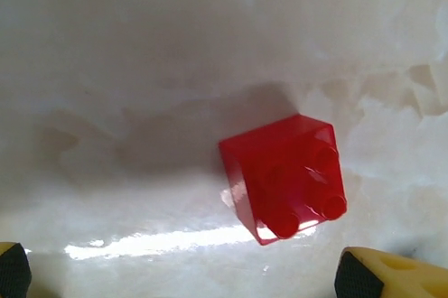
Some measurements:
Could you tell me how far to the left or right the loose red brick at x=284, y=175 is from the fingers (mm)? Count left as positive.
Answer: -30
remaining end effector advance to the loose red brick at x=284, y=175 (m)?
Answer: 0.020
